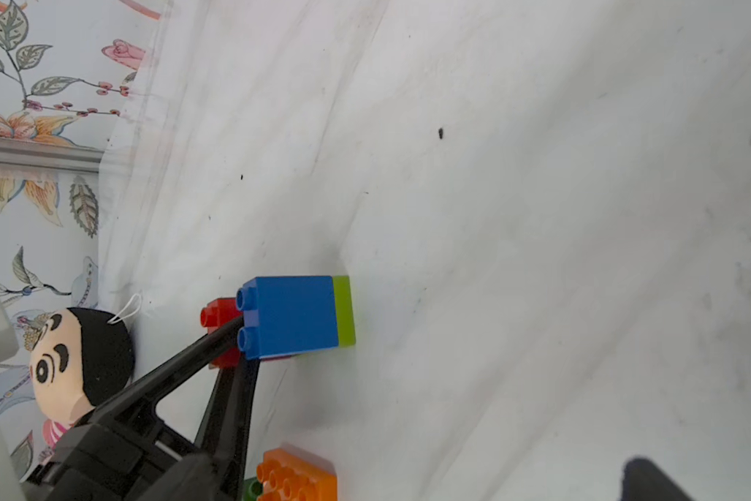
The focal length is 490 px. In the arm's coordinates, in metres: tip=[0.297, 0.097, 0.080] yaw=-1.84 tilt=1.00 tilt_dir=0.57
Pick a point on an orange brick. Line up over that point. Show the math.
Orange brick: at (306, 498)
Where the gripper would land: (600, 430)
Error right in the image ≈ -0.143 m
Error up in the image ≈ -0.055 m
Image right, in the arm's axes = (cos(yaw), sin(yaw)) = (cos(-1.84), sin(-1.84)) = (-0.266, -0.964)
Image up, in the arm's axes = (-sin(yaw), cos(yaw)) = (0.964, -0.266)
Move = error right × image right + error up × image up = -0.143 × (-0.266, -0.964) + (-0.055) × (0.964, -0.266) = (-0.015, 0.152) m
New position = tip + move = (0.297, 0.097) + (-0.015, 0.152) = (0.282, 0.249) m
Length of the move = √((-0.015)² + 0.152²) = 0.153 m
Lined up to begin with (within 0.02 m)? 0.153 ≥ 0.02, so no
